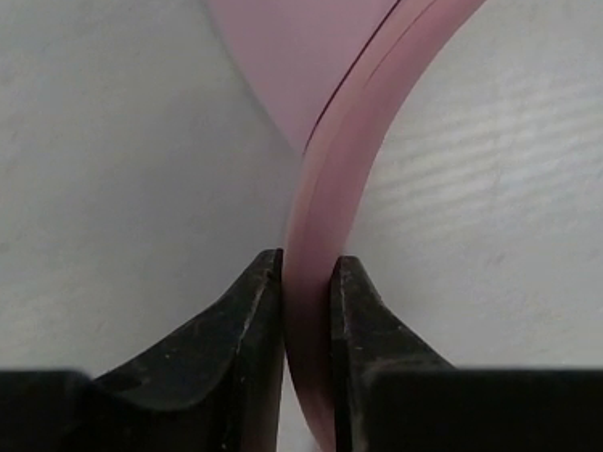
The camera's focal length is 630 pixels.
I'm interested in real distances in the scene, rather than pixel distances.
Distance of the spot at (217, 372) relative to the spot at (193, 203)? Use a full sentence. The real-world distance between the spot at (193, 203) and the spot at (217, 372) is approximately 7 cm.
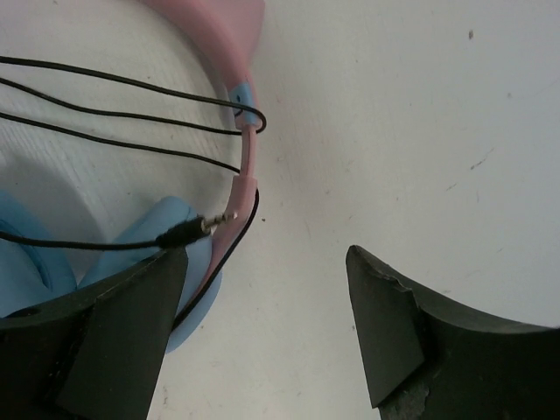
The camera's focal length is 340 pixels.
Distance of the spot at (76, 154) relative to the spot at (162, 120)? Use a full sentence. The real-world distance between the spot at (162, 120) and the spot at (76, 154) is approximately 5 cm.
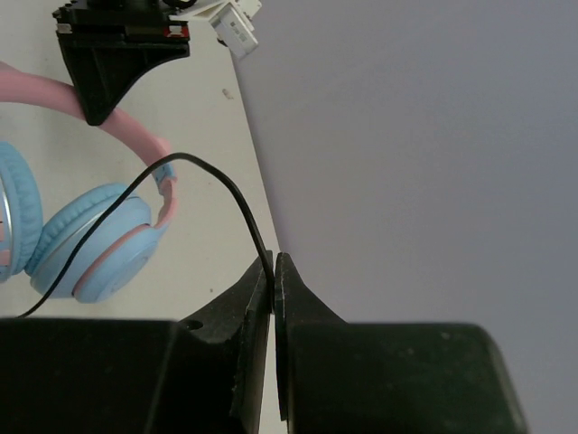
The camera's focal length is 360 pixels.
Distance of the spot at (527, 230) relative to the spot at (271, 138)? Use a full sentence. The real-world distance between the spot at (271, 138) and the spot at (527, 230) is approximately 54 cm.
